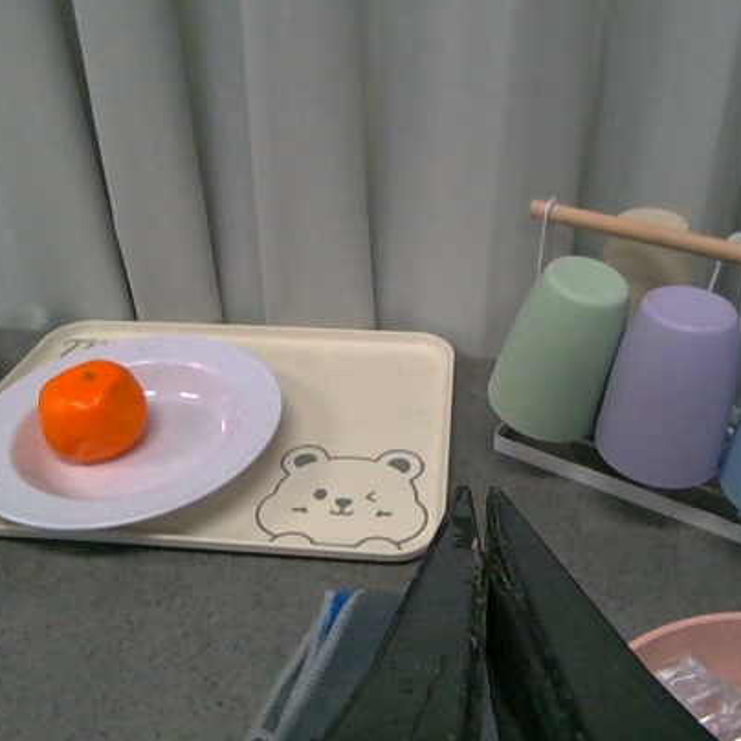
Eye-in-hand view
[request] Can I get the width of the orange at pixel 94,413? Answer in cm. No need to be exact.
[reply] 7 cm
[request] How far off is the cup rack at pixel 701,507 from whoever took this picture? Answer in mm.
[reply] 484 mm
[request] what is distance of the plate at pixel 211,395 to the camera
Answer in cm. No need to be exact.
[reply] 61 cm
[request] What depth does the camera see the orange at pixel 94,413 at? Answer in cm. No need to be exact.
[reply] 51 cm
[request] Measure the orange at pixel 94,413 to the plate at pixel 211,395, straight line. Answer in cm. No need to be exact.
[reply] 11 cm
